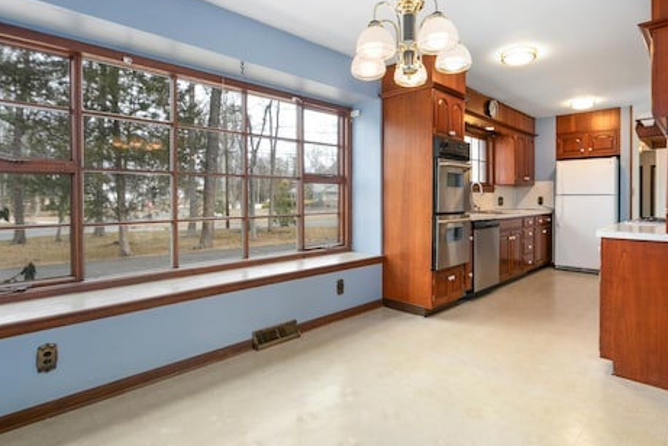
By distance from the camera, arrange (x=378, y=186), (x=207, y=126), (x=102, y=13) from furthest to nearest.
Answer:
(x=378, y=186)
(x=207, y=126)
(x=102, y=13)

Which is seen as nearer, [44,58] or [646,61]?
[44,58]

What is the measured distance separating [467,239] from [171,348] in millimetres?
2972

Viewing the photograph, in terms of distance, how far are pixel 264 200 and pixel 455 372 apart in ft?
7.09

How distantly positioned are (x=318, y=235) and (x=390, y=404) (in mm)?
2182

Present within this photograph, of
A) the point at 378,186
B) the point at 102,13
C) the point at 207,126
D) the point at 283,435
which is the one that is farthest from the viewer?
the point at 378,186

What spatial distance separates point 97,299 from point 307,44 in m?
2.54

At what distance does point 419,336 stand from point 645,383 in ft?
4.97

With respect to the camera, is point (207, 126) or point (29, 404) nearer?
point (29, 404)

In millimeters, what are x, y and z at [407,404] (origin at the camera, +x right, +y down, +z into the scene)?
(422, 996, 2102)

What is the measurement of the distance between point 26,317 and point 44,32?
170 centimetres

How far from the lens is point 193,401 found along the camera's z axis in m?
2.26

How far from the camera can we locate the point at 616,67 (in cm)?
365

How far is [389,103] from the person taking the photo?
3831mm

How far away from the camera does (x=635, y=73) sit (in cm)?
379

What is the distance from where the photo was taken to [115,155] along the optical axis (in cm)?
273

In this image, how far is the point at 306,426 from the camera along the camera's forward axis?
1.96 metres

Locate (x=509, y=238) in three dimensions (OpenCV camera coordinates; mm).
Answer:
(2363, 192, 4810)

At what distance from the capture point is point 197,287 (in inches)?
106

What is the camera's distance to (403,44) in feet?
5.84

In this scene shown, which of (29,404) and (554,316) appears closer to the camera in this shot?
(29,404)

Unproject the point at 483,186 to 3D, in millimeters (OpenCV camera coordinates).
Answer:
(2368, -594, 5637)

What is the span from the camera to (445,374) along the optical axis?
2.45 metres
